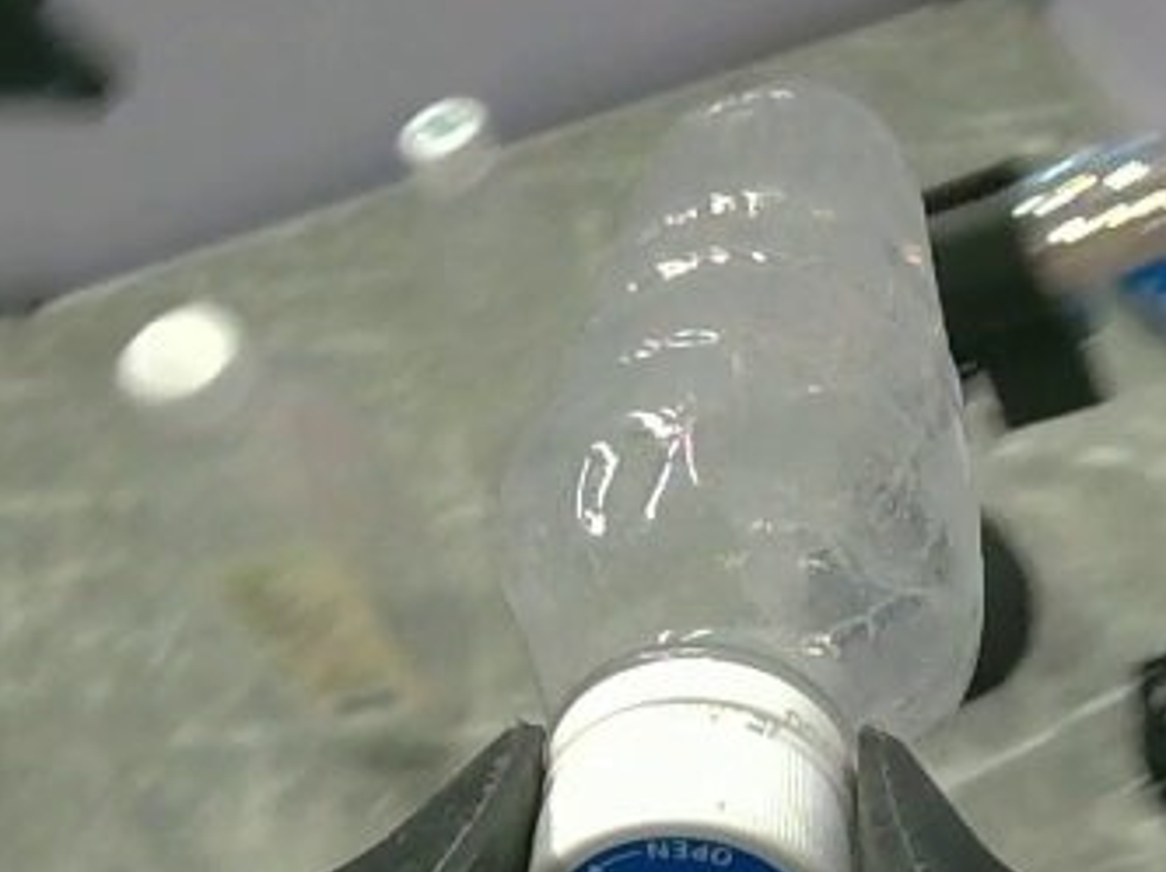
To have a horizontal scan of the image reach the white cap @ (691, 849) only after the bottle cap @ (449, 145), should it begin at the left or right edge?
left
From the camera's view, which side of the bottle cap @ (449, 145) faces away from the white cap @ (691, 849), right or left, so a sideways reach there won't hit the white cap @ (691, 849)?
left
